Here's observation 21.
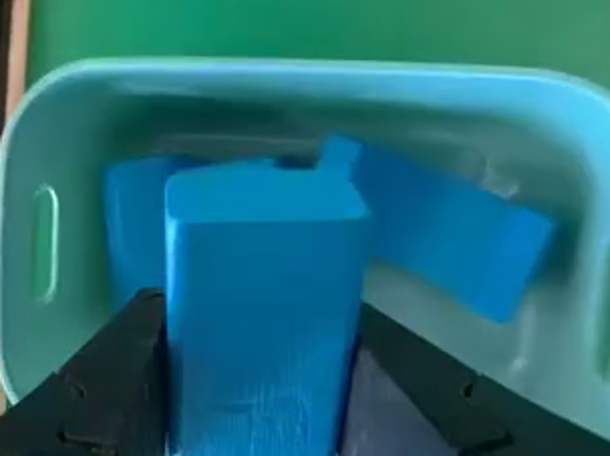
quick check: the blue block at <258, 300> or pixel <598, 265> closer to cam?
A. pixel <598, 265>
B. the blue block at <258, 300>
B
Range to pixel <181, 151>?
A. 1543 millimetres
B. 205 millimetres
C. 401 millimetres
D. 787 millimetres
B
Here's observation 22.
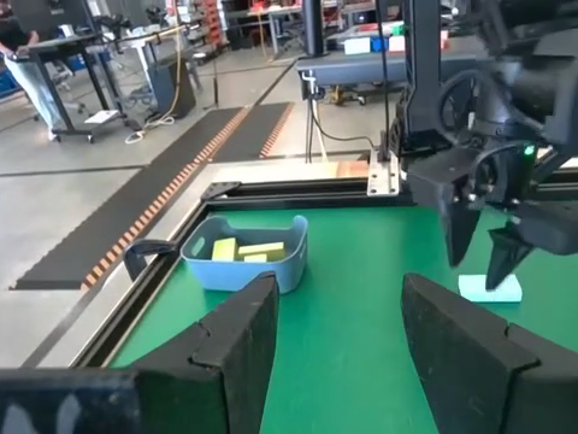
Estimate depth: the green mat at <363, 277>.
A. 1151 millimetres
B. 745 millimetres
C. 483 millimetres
C
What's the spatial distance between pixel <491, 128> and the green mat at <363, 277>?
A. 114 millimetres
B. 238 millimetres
B
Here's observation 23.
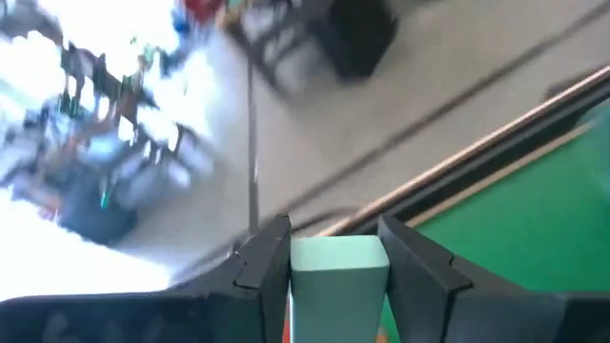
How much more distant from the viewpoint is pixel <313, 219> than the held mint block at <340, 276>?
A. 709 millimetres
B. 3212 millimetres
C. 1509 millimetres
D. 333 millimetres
C
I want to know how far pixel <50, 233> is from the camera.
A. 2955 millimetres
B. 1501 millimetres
A
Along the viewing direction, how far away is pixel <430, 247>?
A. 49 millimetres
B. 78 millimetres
B
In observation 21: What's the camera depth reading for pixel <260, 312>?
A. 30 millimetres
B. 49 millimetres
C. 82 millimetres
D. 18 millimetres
C
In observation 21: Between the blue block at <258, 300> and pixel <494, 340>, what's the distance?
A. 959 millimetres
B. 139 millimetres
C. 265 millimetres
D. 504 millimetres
B
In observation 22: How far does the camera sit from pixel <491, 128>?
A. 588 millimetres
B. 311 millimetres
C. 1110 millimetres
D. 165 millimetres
B
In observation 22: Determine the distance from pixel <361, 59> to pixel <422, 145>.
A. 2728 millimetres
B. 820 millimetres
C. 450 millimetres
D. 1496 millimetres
C
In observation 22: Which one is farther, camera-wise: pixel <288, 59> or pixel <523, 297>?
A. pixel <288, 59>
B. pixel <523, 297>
A
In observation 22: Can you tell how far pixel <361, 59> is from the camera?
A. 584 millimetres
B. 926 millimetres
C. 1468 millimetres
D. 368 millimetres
B
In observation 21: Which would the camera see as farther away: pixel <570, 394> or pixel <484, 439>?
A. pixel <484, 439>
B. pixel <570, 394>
B
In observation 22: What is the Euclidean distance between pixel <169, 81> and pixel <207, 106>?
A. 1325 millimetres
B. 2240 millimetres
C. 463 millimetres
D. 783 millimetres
C
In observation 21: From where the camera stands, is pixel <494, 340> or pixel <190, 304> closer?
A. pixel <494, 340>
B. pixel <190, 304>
B
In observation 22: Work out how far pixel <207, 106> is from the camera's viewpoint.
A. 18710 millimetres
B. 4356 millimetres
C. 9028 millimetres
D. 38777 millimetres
B
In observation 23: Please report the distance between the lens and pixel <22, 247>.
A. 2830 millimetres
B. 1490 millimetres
A
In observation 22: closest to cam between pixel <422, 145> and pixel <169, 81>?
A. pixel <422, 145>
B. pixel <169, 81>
A
